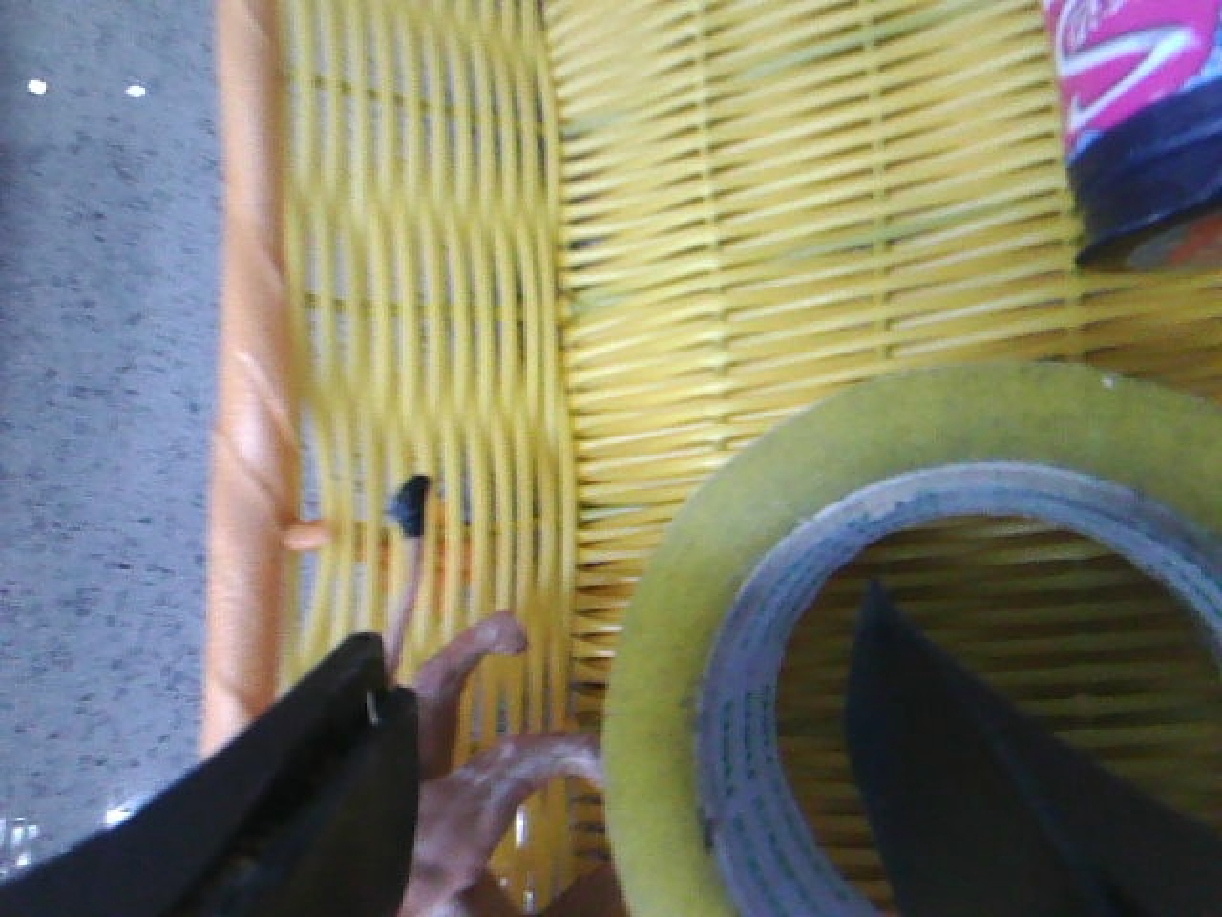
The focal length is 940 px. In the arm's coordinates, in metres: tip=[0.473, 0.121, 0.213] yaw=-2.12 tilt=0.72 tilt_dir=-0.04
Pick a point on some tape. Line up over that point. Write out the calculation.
Tape: at (669, 631)
Going straight down, the gripper lands at: (702, 691)
Gap right in the image: about -0.004 m
Gap up in the image: about 0.009 m
Image right, in the arm's axes = (cos(yaw), sin(yaw)) = (cos(-2.12), sin(-2.12)) = (-0.522, -0.853)
Image up, in the arm's axes = (-sin(yaw), cos(yaw)) = (0.853, -0.522)
Move = gap right * image right + gap up * image up = -0.004 * (-0.522, -0.853) + 0.009 * (0.853, -0.522) = (0.010, -0.001) m
New position = tip + move = (0.473, 0.121) + (0.010, -0.001) = (0.483, 0.120) m
Length of the move = sqrt(0.010^2 + (-0.001)^2) = 0.010 m
Lined up before the move (within 0.02 m)? 0.010 < 0.02, so yes
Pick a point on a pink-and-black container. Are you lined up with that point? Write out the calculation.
Pink-and-black container: at (1146, 115)
Going straight down, the gripper lands at: (702, 691)
Gap right in the image: about 0.071 m
Gap up in the image: about 0.082 m
Image right, in the arm's axes = (cos(yaw), sin(yaw)) = (cos(-2.12), sin(-2.12)) = (-0.522, -0.853)
Image up, in the arm's axes = (-sin(yaw), cos(yaw)) = (0.853, -0.522)
Move = gap right * image right + gap up * image up = 0.071 * (-0.522, -0.853) + 0.082 * (0.853, -0.522) = (0.033, -0.103) m
New position = tip + move = (0.473, 0.121) + (0.033, -0.103) = (0.506, 0.018) m
Length of the move = sqrt(0.033^2 + (-0.103)^2) = 0.108 m
Lined up (within 0.02 m)? 0.108 >= 0.02, so no
